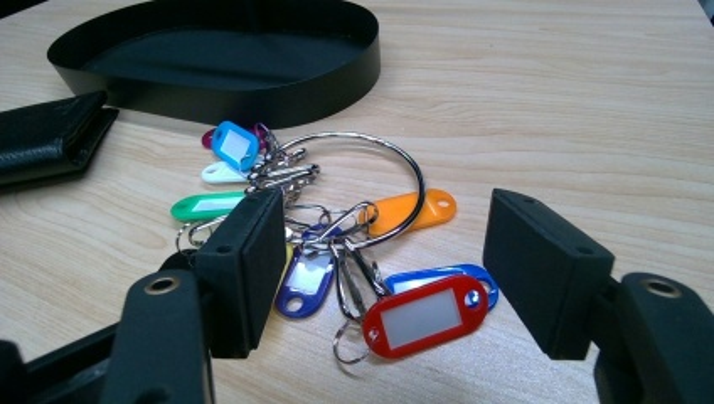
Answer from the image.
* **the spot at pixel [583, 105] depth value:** 23 cm
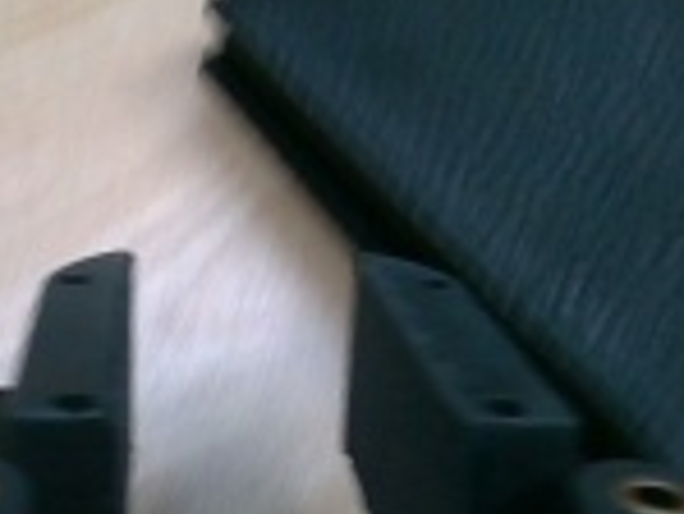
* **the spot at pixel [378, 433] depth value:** 9 cm
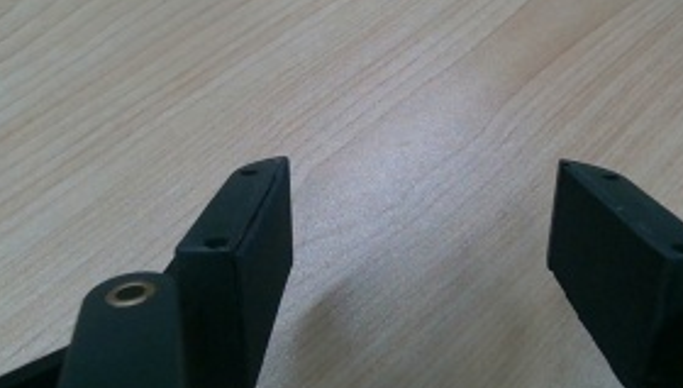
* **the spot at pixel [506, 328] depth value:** 11 cm
